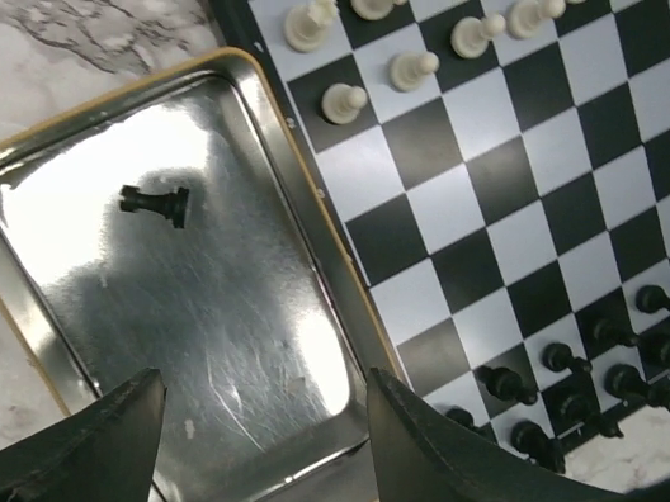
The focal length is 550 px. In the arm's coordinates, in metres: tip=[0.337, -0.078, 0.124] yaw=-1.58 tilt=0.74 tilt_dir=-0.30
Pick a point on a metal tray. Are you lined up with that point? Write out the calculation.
Metal tray: at (220, 301)
Spot straight below the gripper: (212, 314)
Gap right in the image ≈ 0.004 m
Gap up in the image ≈ 0.006 m
Image right, in the arm's axes = (cos(yaw), sin(yaw)) = (cos(-1.58), sin(-1.58)) = (-0.009, -1.000)
Image up, in the arm's axes = (-sin(yaw), cos(yaw)) = (1.000, -0.009)
Move = gap right * image right + gap up * image up = 0.004 * (-0.009, -1.000) + 0.006 * (1.000, -0.009) = (0.006, -0.004) m
New position = tip + move = (0.337, -0.078) + (0.006, -0.004) = (0.343, -0.082) m
Length of the move = sqrt(0.006^2 + (-0.004)^2) = 0.007 m
Lined up (within 0.02 m)? 0.007 < 0.02, so yes
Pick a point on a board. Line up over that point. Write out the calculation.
Board: at (533, 184)
Spot straight below the gripper: (212, 314)
Gap right in the image ≈ 0.151 m
Gap up in the image ≈ 0.059 m
Image right, in the arm's axes = (cos(yaw), sin(yaw)) = (cos(-1.58), sin(-1.58)) = (-0.009, -1.000)
Image up, in the arm's axes = (-sin(yaw), cos(yaw)) = (1.000, -0.009)
Move = gap right * image right + gap up * image up = 0.151 * (-0.009, -1.000) + 0.059 * (1.000, -0.009) = (0.058, -0.152) m
New position = tip + move = (0.337, -0.078) + (0.058, -0.152) = (0.395, -0.230) m
Length of the move = sqrt(0.058^2 + (-0.152)^2) = 0.163 m
Lined up before moving (within 0.02 m)? 0.163 >= 0.02, so no
